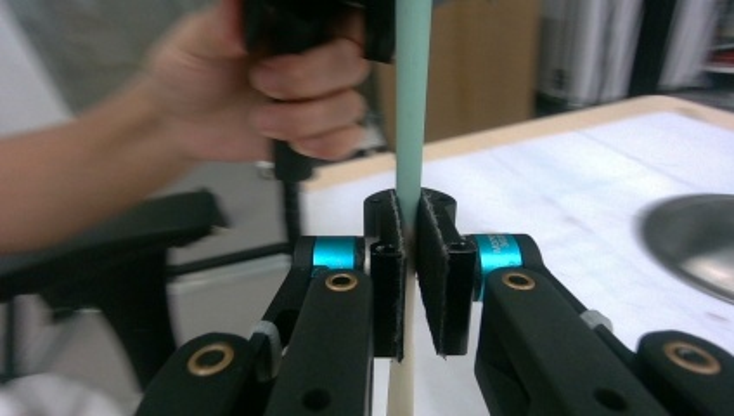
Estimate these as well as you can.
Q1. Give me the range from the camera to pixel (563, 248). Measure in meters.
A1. 0.315 metres

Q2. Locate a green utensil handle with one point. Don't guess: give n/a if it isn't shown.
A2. (411, 94)

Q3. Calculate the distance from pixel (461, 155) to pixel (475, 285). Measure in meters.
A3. 0.440 metres

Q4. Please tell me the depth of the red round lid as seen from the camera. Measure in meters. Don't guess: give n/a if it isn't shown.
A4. n/a

